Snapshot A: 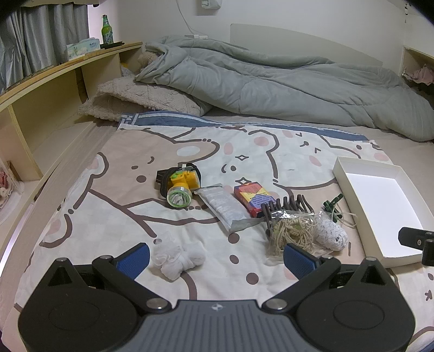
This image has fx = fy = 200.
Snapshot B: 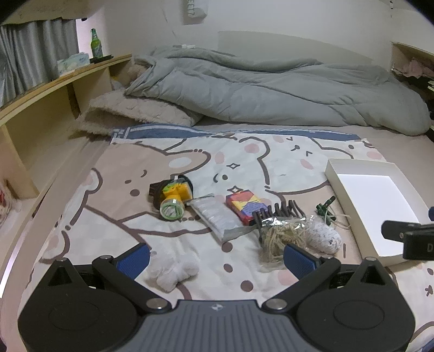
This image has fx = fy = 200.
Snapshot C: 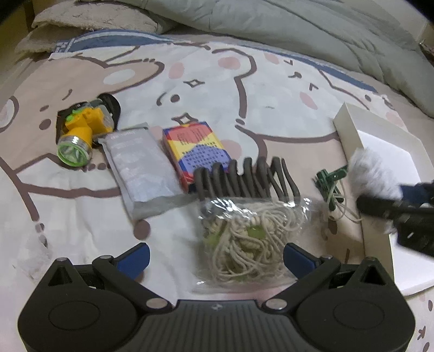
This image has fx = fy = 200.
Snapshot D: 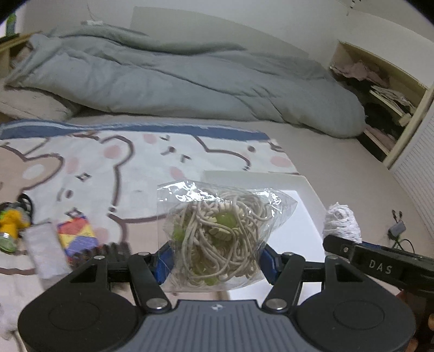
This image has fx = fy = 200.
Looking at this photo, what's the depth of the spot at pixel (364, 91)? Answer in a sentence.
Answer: From the lens, the spot at pixel (364, 91) is about 95.7 cm away.
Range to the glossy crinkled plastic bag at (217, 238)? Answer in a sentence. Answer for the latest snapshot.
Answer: The picture puts the glossy crinkled plastic bag at (217, 238) at a depth of 12.8 cm.
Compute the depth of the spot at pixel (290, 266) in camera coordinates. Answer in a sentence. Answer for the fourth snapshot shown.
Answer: The distance from the camera to the spot at pixel (290, 266) is 8.8 cm.
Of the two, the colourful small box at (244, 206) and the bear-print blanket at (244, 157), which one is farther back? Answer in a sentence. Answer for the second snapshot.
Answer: When the colourful small box at (244, 206) and the bear-print blanket at (244, 157) are compared by camera distance, the farther is the bear-print blanket.
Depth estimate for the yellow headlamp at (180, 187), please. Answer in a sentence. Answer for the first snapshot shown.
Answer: From the lens, the yellow headlamp at (180, 187) is about 39.8 cm away.
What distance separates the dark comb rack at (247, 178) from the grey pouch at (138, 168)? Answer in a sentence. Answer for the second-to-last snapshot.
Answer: The grey pouch at (138, 168) lies at a distance from the dark comb rack at (247, 178) of about 11.5 cm.
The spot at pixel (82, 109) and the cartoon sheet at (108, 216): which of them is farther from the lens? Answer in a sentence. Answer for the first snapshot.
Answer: Of the spot at pixel (82, 109) and the cartoon sheet at (108, 216), the one farther from the camera is the spot at pixel (82, 109).
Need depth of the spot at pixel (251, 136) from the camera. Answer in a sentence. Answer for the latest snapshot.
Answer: The distance from the camera to the spot at pixel (251, 136) is 66.1 cm.
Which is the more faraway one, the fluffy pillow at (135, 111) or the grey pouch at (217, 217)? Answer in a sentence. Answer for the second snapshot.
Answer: Of the fluffy pillow at (135, 111) and the grey pouch at (217, 217), the more distant from the viewpoint is the fluffy pillow.
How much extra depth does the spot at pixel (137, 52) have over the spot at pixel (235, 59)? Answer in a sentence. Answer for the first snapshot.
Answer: The camera's distance to the spot at pixel (137, 52) is greater than its distance to the spot at pixel (235, 59) by 14.7 cm.
